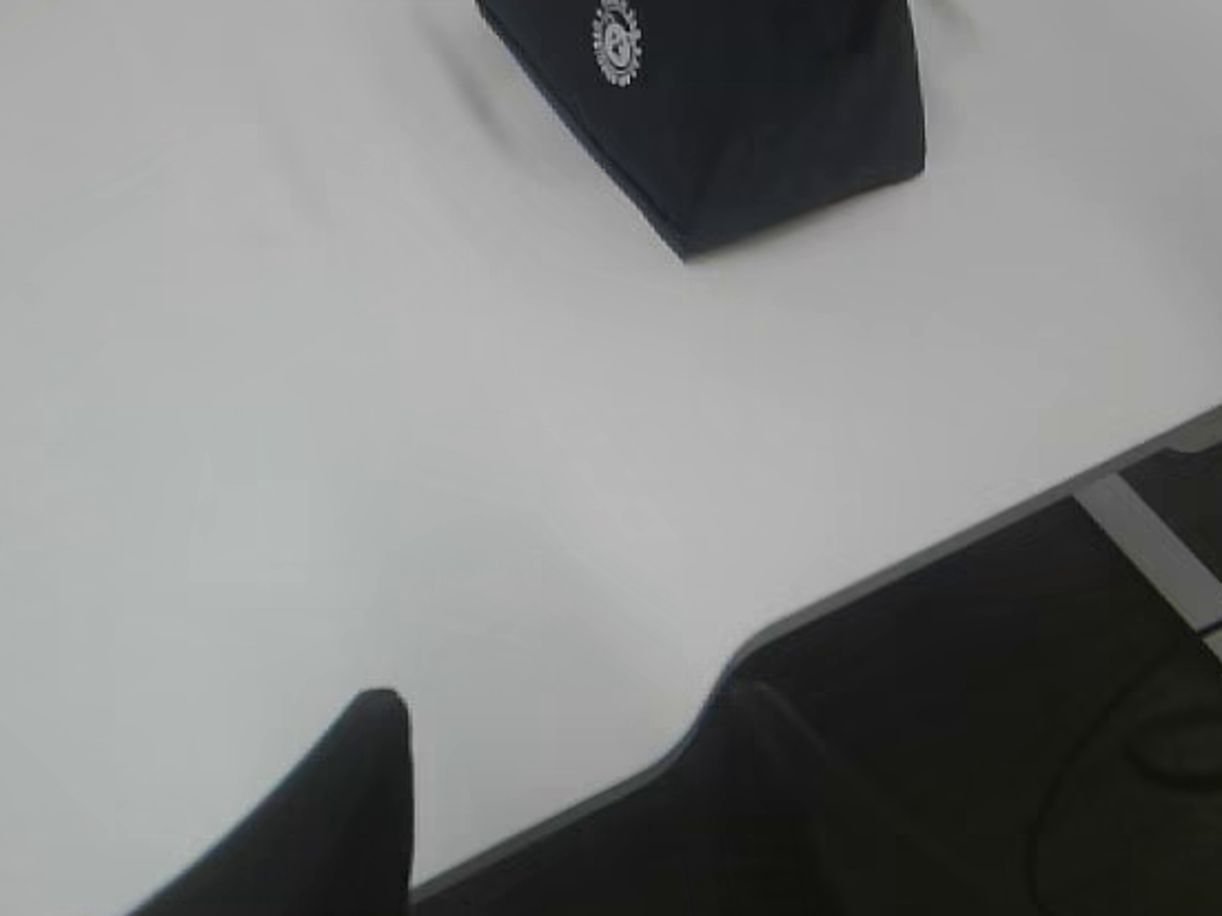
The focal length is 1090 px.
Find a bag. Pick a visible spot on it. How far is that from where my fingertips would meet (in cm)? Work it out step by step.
Where the fingertips would meet: pixel (561, 765), depth ≈ 12.0 cm
Bag: pixel (741, 105), depth ≈ 40.9 cm
Forward = object depth − fingertip depth = 40.9 − 12.0 = 28.9 cm
Right of the fingertips ≈ 7.3 cm
Down from the fingertips ≈ -17.1 cm
Distance = √(forward² + right² + down²) = √(28.9² + 7.3² + (-17.1)²) = 34.4 cm
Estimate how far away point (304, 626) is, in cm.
38.5
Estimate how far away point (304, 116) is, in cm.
52.9
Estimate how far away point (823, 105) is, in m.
0.419
